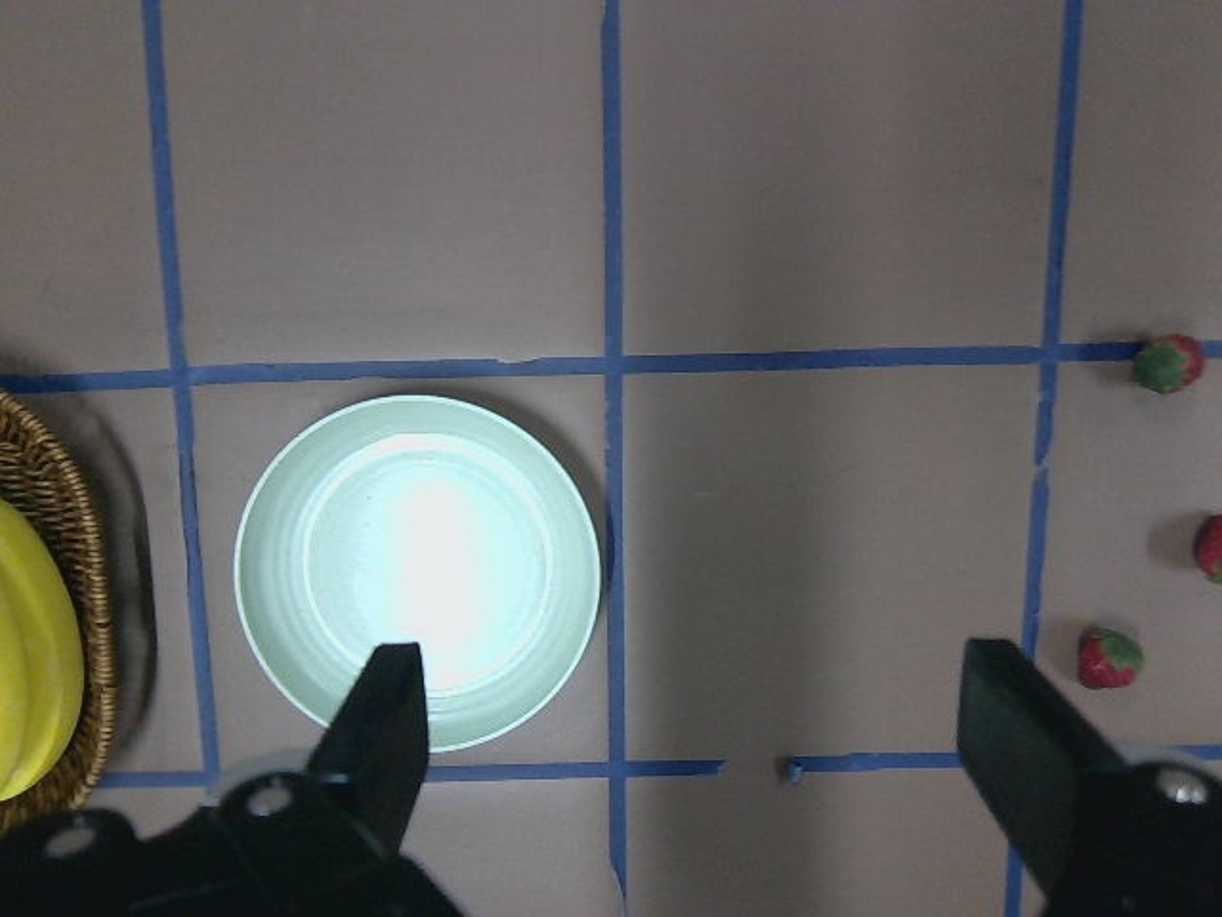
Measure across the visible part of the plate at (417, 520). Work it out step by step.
True size ≈ 20.0 cm
Edges: (242, 526), (596, 611)
Size in pixels = √((596 - 242)² + (611 - 526)²) = 364 px
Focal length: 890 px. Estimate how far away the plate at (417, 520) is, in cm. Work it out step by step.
Depth = focal length × true size / size in pixels = 890 × 20.0 / 364 = 48.9 cm
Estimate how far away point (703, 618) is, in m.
0.52
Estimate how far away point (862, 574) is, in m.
0.52
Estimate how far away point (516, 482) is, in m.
0.49
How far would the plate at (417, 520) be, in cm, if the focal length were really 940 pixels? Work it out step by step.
Depth = focal length × true size / size in pixels = 940 × 20.0 / 364 = 51.6 cm
